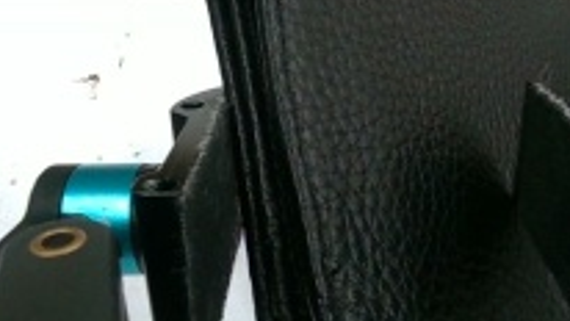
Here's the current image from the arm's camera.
<question>Is it the surface at 319,228 or the surface at 493,87 that's closer to the camera?
A) the surface at 493,87
B) the surface at 319,228</question>
<answer>B</answer>
<question>Does the surface at 150,131 lie farther from the camera than the surface at 172,253?
A) Yes
B) No</question>
<answer>A</answer>
<question>Tell me how far it is between the surface at 92,311 and the surface at 172,253.
A) 1.7 cm
B) 3.5 cm</question>
<answer>A</answer>
<question>What is the direct line distance between the surface at 150,131 and the surface at 319,228?
A) 17.0 cm
B) 11.8 cm</question>
<answer>A</answer>
